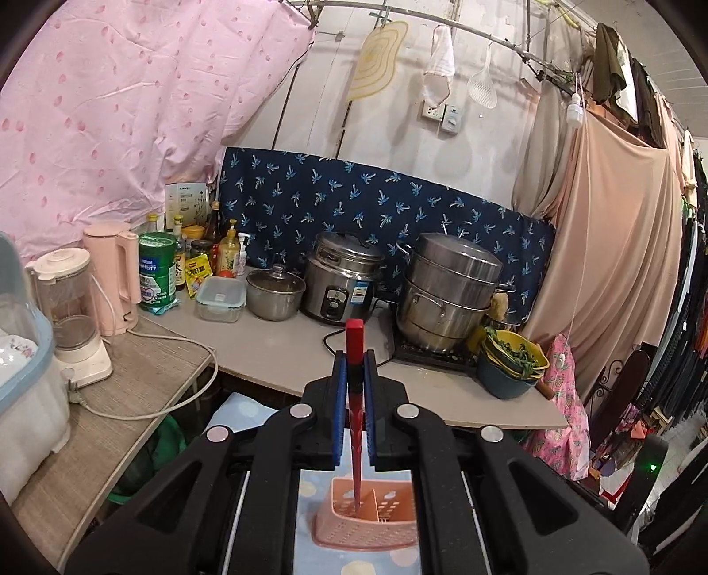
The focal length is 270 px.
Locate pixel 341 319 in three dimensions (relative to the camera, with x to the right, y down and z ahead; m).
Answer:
(-0.042, 0.102, 0.841)

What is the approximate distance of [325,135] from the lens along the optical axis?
39.69 inches

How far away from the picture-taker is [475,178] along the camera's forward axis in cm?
103.5

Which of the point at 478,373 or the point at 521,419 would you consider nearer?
the point at 521,419

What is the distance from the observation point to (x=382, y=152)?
3.359 feet

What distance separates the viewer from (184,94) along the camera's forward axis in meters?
0.571

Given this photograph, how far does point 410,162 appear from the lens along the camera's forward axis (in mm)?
1031

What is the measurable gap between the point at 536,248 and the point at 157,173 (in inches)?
56.55

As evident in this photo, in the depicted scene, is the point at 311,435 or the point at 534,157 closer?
the point at 311,435

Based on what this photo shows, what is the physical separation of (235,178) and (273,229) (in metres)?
0.279

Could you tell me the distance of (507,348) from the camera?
0.696 m

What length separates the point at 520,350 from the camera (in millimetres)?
655

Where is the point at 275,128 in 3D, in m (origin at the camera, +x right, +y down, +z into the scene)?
(-0.344, -0.686, 1.001)

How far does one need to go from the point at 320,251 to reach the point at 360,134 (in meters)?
0.569

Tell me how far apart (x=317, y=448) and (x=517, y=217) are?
1.171 meters

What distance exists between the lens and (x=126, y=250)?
0.404m
